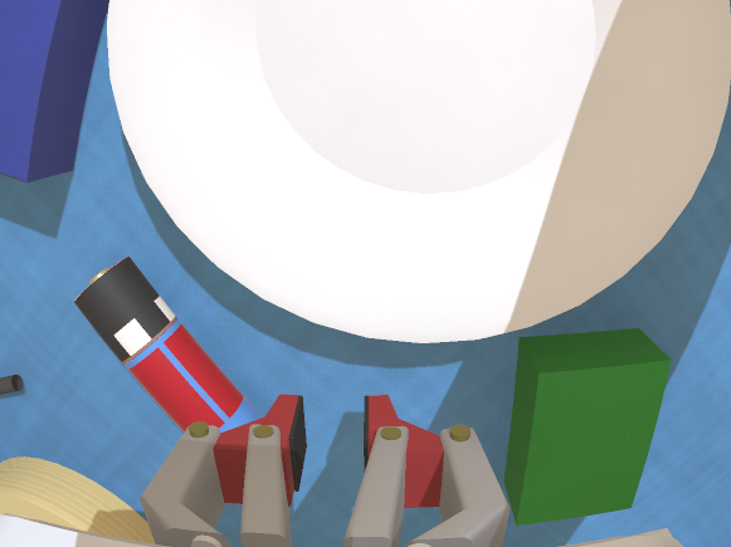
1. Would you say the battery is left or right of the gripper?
left
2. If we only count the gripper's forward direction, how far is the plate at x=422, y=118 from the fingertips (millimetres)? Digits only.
15
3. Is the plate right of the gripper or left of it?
right
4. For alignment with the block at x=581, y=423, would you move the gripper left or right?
right
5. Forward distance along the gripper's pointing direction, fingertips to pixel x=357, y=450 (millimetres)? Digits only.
21
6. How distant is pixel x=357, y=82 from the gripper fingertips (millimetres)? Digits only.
87
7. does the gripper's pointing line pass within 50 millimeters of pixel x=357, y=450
yes
